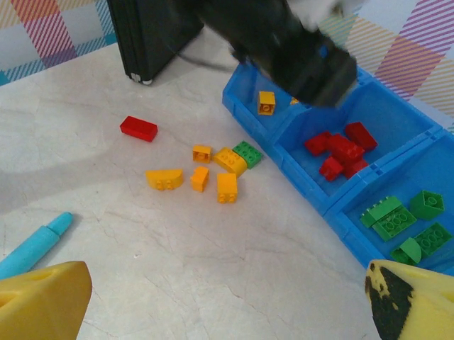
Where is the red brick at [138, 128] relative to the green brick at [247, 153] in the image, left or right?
left
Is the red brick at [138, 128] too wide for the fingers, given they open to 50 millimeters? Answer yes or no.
no
